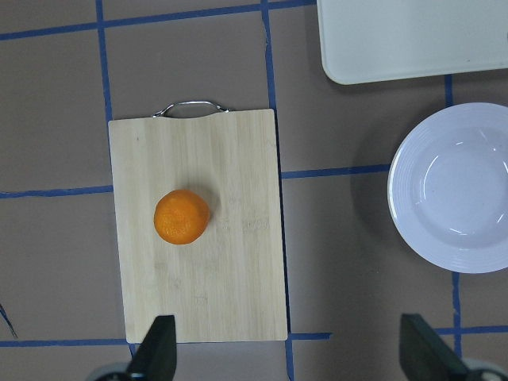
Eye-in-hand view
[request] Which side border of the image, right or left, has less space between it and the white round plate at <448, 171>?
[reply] right
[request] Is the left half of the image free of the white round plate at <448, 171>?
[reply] yes
